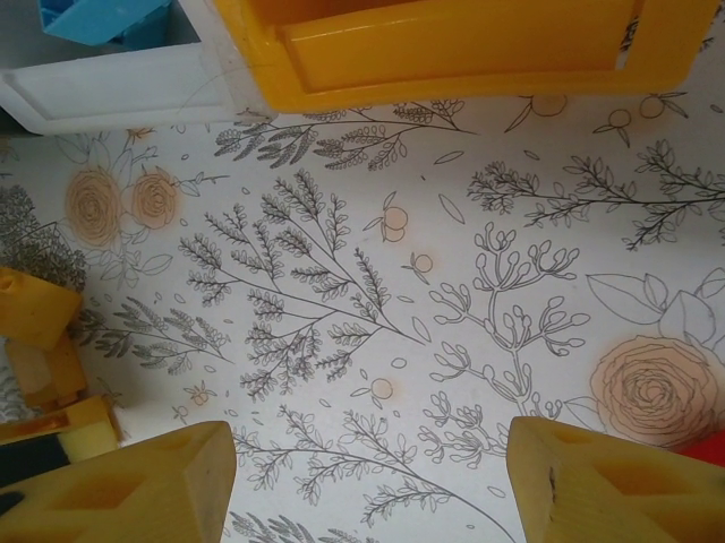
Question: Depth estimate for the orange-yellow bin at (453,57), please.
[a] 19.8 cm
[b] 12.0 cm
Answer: b

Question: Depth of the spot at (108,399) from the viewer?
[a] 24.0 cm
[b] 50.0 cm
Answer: a

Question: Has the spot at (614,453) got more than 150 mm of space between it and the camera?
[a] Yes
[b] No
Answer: b

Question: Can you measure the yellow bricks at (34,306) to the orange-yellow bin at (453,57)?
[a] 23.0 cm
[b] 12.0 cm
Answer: a

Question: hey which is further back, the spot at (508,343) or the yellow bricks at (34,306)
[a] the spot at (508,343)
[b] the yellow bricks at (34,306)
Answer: b

